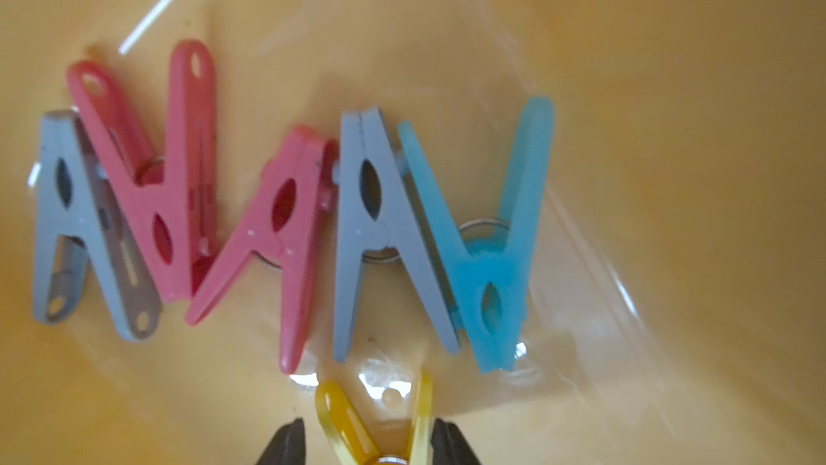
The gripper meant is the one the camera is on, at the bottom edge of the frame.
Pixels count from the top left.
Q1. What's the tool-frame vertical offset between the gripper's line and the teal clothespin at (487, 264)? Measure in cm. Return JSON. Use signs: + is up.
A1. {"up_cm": 4.5}

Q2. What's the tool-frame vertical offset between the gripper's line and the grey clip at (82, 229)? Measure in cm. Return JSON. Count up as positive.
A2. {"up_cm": 4.5}

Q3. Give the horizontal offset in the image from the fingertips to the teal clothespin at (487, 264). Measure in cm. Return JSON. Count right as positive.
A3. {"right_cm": 2.5}

